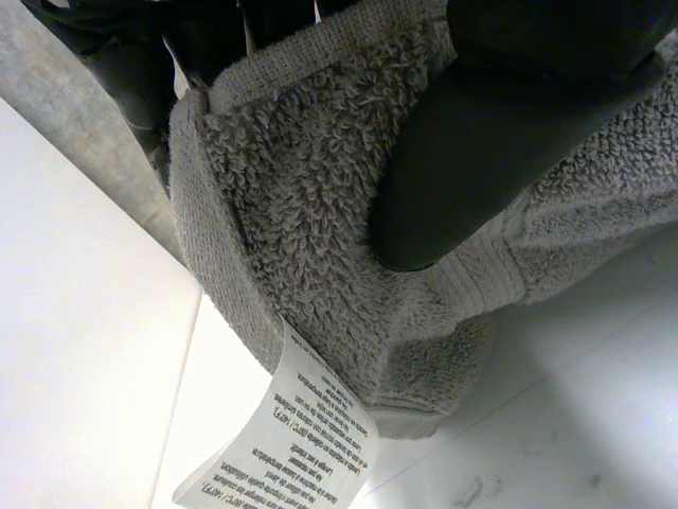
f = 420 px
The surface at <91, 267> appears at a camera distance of 19.7 inches.
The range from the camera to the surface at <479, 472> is 7.9 inches.
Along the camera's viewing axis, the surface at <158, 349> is 19.9 inches out.
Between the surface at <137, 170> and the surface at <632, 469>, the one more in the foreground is the surface at <632, 469>.
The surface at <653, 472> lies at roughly 6.3 inches from the camera.
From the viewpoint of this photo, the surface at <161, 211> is 26.9 inches away.
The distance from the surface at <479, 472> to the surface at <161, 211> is 24.8 inches.
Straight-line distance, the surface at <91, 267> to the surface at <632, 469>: 21.3 inches.
